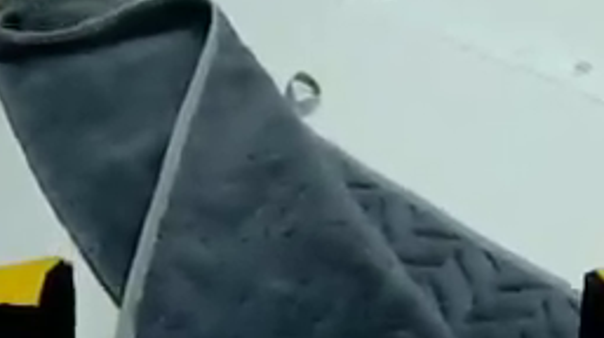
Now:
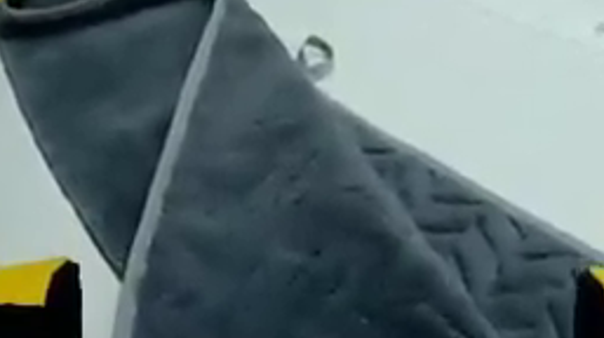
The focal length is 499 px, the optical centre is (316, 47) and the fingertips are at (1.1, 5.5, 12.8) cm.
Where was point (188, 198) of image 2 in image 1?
[182, 226]
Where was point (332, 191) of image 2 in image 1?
[320, 224]
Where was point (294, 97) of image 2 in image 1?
[284, 132]
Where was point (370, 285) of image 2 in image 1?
[355, 313]
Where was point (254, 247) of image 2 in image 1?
[246, 276]
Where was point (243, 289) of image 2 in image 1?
[234, 316]
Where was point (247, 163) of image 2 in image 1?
[239, 195]
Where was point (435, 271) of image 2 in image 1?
[416, 300]
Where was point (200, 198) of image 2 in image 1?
[194, 227]
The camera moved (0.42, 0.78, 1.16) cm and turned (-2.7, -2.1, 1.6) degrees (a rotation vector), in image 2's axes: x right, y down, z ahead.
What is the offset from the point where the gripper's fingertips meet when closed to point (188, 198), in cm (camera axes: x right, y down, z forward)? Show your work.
In image 1: (182, 226)
Lens distortion: too large to triangulate
Estimated depth ~ 19.2 cm
Right of the camera ~ -5.3 cm
Down from the camera ~ 6.2 cm
From the fingertips = (right, down, depth) - fingertips = (-5.3, 6.2, 19.2) - (1.1, 5.5, 12.8) = (-6.4, 0.7, 6.4) cm
If I closed now, would that point be between the fingertips? no
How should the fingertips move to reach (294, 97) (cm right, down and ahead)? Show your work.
In image 1: (284, 132)
Lens distortion: too large to triangulate
Estimated depth ~ 24.2 cm
Right of the camera = (x - centre x) * depth / focal length = (294 - 316) * 24.2 / 499 = -1.1 cm
Down from the camera = (y - centre y) * depth / focal length = (97 - 47) * 24.2 / 499 = 2.4 cm
From the fingertips = (right, down, depth) - fingertips = (-1.1, 2.4, 24.2) - (1.1, 5.5, 12.8) = (-2.2, -3.1, 11.4) cm
If I closed now, would that point be between the fingertips? no
